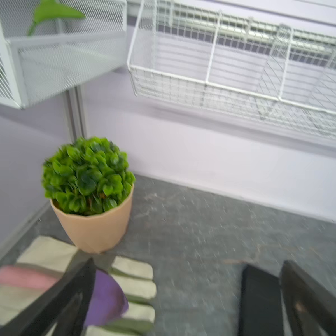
**Question:** Distance, please: fingertips to the striped cloth located at (46, 256).
A. 0.063 m
B. 0.368 m
C. 0.114 m
D. 0.205 m
**Answer:** B. 0.368 m

